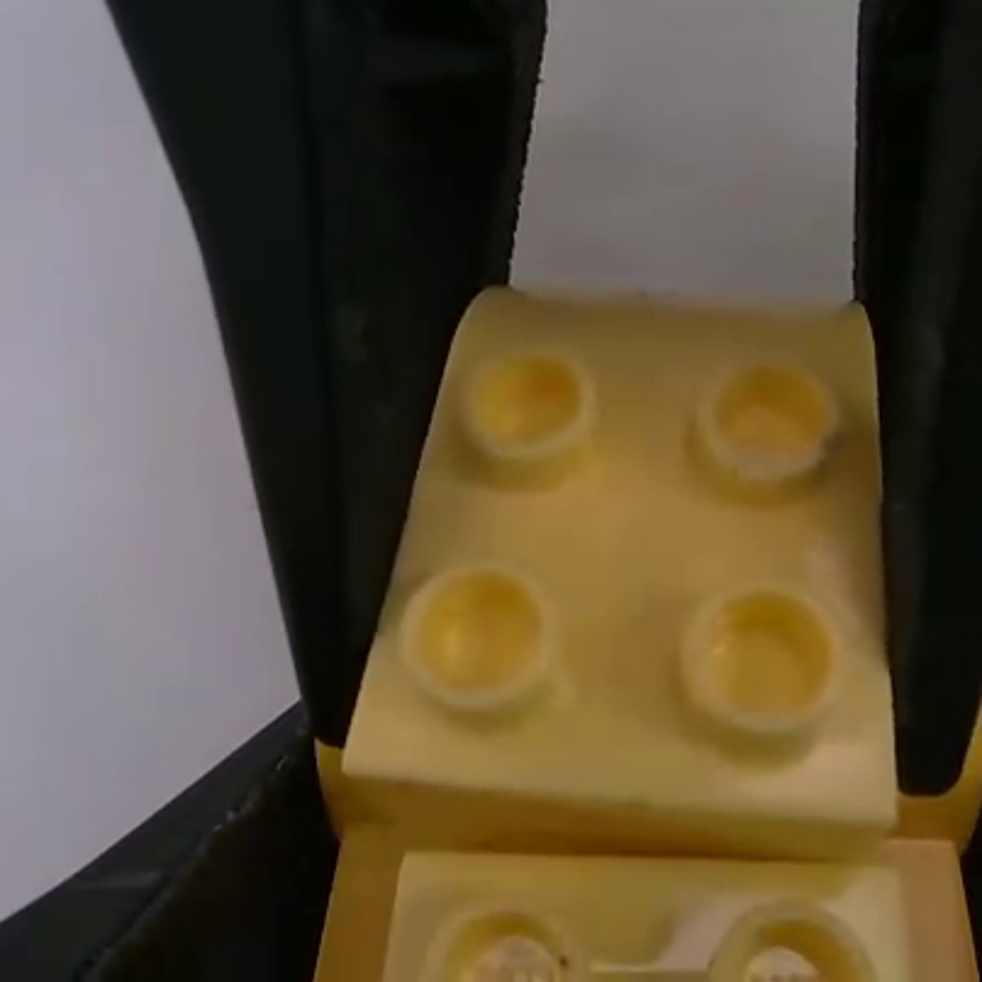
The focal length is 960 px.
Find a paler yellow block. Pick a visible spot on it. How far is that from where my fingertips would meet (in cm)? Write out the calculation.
Where the fingertips would meet: pixel (637, 751), depth: about 9.5 cm
Paler yellow block: pixel (629, 659), depth: about 6.2 cm
Forward = object depth - fingertip depth = 6.2 - 9.5 = -3.3 cm
Right of the fingertips: about -0.1 cm
Down from the fingertips: about -1.8 cm
Straight-line distance = sqrt(forward^2 + right^2 + down^2) = sqrt((-3.3)^2 + (-0.1)^2 + (-1.8)^2) = 3.8 cm
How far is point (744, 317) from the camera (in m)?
0.077
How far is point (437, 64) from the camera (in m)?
0.072
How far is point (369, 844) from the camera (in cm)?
6.6
